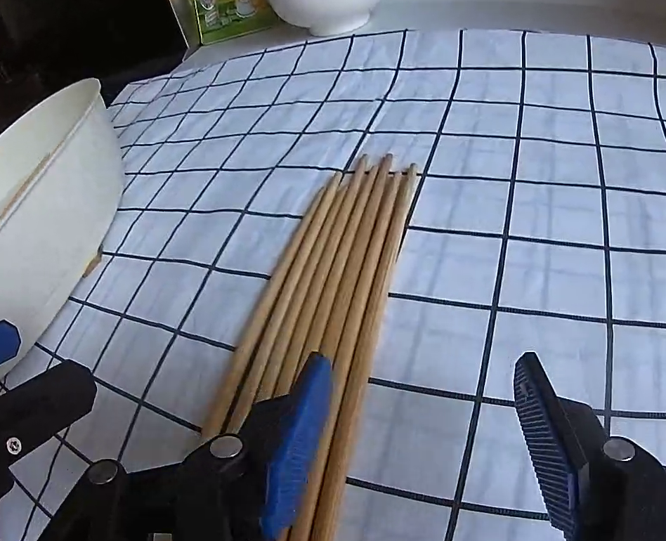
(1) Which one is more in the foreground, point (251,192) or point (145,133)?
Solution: Point (251,192)
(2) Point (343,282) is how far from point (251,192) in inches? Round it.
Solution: 4 inches
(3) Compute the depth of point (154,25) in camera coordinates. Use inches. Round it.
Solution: 19 inches
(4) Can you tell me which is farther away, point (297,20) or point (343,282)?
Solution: Point (297,20)
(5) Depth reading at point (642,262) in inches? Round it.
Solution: 6 inches
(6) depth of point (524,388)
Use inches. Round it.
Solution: 4 inches
